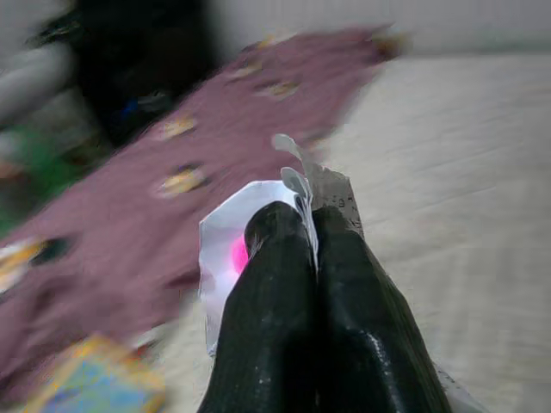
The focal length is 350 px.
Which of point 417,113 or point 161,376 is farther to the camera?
point 417,113

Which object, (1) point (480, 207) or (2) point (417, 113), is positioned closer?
(1) point (480, 207)

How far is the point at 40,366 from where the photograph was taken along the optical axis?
50.2 centimetres

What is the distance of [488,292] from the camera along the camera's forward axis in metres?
0.46

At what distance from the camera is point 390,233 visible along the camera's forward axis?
57.0 centimetres

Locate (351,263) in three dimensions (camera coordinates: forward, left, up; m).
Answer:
(0.067, -0.015, -0.011)

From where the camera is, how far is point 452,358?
16.07 inches

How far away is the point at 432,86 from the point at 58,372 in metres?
0.97

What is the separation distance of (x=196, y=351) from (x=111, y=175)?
0.61 metres

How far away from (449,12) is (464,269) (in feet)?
2.70

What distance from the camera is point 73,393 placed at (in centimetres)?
46.4

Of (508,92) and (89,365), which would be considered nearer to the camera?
(89,365)

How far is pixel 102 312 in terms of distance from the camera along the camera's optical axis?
1.785ft

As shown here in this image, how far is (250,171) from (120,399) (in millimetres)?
480

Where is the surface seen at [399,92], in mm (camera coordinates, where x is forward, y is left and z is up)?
(913, -325, 289)

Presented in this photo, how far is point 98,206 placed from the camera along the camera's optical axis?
0.84 m

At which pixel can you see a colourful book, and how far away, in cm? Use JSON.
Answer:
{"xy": [94, 379], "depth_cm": 47.2}

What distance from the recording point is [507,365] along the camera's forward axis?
15.34 inches
